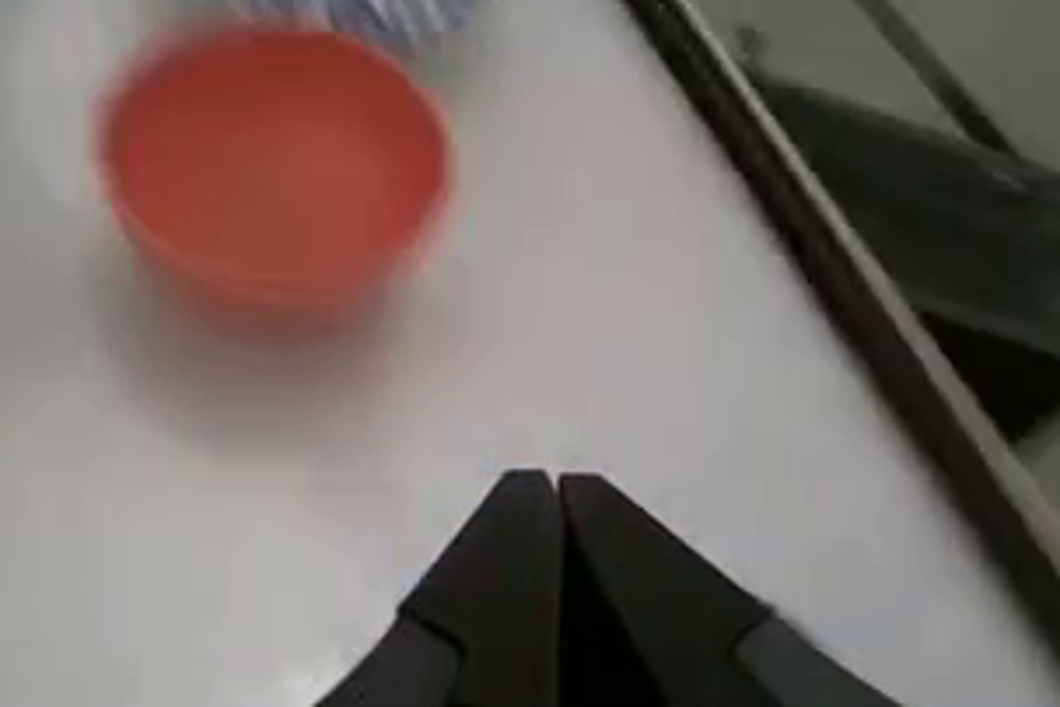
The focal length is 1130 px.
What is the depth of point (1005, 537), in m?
0.55
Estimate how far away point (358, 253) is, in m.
0.57
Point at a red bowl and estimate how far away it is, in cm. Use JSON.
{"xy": [274, 159], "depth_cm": 57.1}
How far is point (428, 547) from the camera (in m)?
0.50
